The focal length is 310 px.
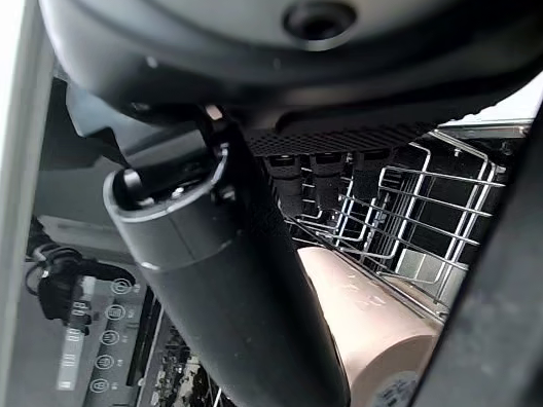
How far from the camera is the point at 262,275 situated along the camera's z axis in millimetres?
67

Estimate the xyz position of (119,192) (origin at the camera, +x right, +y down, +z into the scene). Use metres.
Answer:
(-0.030, -0.002, 0.063)

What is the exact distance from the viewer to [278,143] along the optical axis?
0.261ft

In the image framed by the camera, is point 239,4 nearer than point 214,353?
Yes

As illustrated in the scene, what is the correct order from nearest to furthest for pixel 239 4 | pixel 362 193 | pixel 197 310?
pixel 239 4 → pixel 197 310 → pixel 362 193

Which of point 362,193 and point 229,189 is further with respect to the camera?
point 362,193

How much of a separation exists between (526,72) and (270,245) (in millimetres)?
55

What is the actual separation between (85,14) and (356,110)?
4.6 cm

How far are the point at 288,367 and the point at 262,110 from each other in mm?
61

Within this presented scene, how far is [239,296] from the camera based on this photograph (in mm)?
66

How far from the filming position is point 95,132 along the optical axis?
0.205ft

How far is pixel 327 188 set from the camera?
0.15 meters

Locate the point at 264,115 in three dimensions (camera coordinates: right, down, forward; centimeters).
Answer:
(-0.1, -1.7, 6.3)

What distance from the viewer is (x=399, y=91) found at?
56 mm

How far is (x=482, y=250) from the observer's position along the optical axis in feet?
0.17

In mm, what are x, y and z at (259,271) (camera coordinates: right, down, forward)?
(-3, 15, 67)

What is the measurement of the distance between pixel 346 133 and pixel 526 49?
0.04m

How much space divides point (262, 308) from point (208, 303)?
0.01m

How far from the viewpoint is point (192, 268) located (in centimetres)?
6.2

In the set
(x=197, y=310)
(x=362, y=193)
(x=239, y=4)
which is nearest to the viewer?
(x=239, y=4)

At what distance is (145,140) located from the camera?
0.06 meters

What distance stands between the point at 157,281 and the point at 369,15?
0.06 meters

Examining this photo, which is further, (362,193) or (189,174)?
(362,193)
